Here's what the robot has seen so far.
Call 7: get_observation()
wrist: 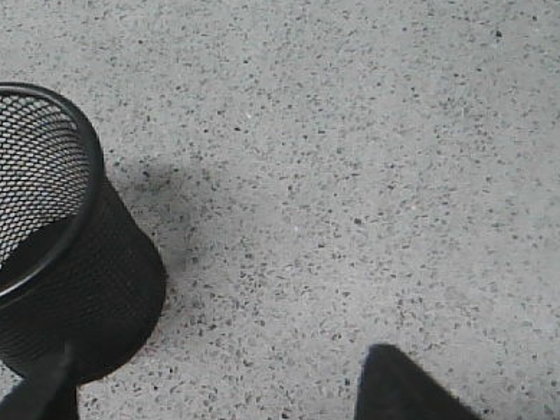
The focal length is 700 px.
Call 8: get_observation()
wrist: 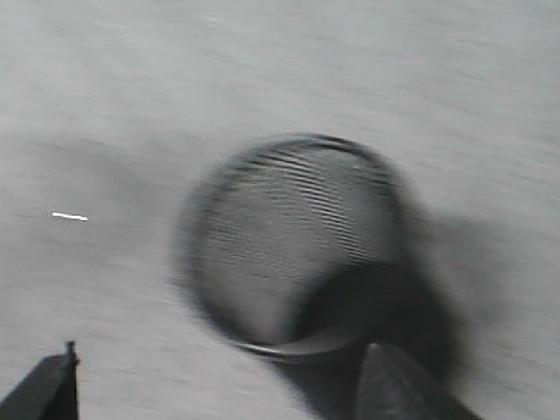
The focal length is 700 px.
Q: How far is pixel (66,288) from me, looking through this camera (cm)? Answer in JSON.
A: {"result_cm": 41.0}
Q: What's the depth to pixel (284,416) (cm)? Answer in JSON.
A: {"result_cm": 31.6}
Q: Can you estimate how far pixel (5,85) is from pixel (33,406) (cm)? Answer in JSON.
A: {"result_cm": 51.7}
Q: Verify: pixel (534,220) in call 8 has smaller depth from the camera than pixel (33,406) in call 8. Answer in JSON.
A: {"result": false}
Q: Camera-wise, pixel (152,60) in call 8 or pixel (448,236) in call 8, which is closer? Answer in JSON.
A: {"result": "pixel (448,236) in call 8"}
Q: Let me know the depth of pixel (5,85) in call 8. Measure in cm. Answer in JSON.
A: {"result_cm": 55.4}
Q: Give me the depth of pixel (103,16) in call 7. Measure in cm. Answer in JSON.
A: {"result_cm": 39.7}
